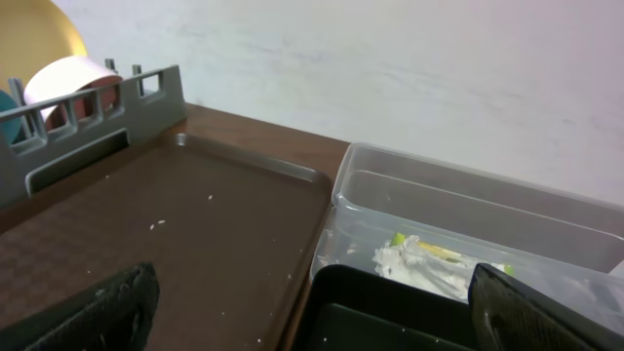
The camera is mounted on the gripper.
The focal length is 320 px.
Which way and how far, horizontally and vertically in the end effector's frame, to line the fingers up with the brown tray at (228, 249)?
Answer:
Left by 0.084 metres, then down by 0.133 metres.
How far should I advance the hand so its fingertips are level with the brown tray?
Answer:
Around 0.190 metres.
